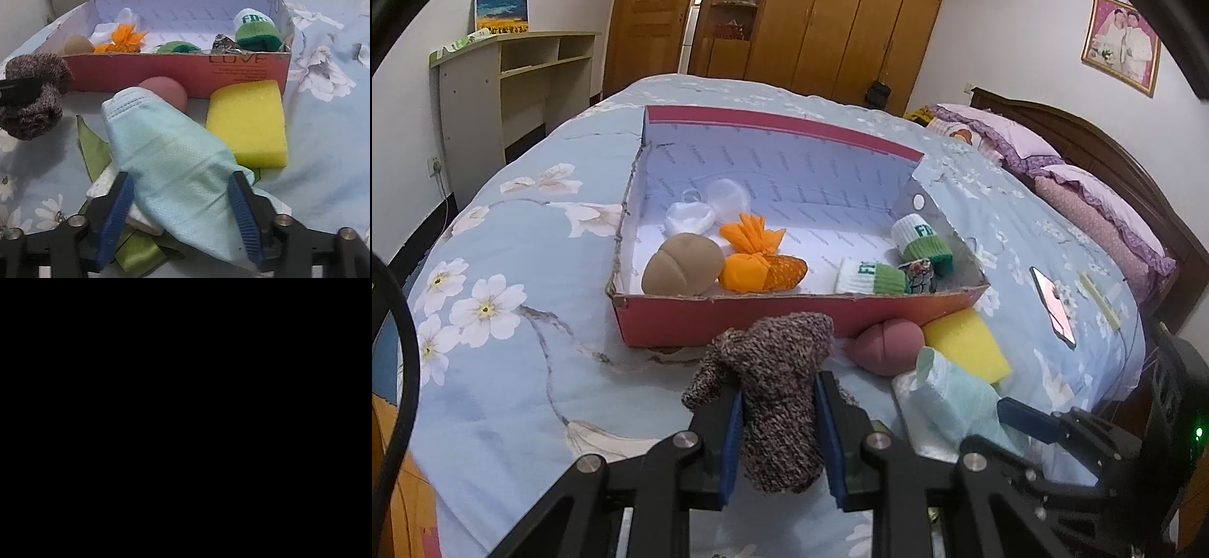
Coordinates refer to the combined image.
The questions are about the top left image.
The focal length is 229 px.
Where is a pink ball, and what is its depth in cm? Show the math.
Location: (165, 91)
Edges: (148, 78), (188, 101)
Span in the image = √((188 − 148)² + (101 − 78)²) = 46 px
True span ≈ 3.6 cm
Distance = focal length × true span / span in the image = 229 × 3.6 / 46 = 17.9 cm
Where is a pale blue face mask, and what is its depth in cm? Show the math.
Location: (178, 158)
Edges: (148, 218), (209, 132)
Span in the image = √((209 − 148)² + (218 − 132)²) = 105 px
True span ≈ 5.7 cm
Distance = focal length × true span / span in the image = 229 × 5.7 / 105 = 12.4 cm
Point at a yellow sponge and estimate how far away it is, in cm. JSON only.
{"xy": [247, 124], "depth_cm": 14.7}
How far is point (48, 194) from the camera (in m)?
0.150
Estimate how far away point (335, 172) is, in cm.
12.2
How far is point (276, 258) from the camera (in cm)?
6.0
